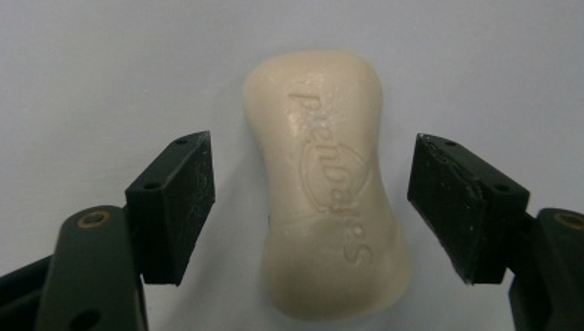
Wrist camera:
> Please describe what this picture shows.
A cream-coloured bar of soap with embossed lettering lies on a plain pale surface between the two black fingers of an open gripper.
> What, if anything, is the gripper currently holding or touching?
Nothing.
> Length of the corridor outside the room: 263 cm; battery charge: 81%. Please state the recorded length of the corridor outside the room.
The recorded length of the corridor is 263 cm.
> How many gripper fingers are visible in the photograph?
Two gripper fingers.
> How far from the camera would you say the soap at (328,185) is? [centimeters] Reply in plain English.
About 10.3 cm from the camera.
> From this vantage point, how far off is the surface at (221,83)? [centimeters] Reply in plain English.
Roughly 13.3 cm.
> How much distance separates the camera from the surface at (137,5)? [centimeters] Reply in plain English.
It's roughly 13.4 cm from the lens.
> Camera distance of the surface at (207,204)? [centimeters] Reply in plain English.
Its depth is about 9.9 cm.
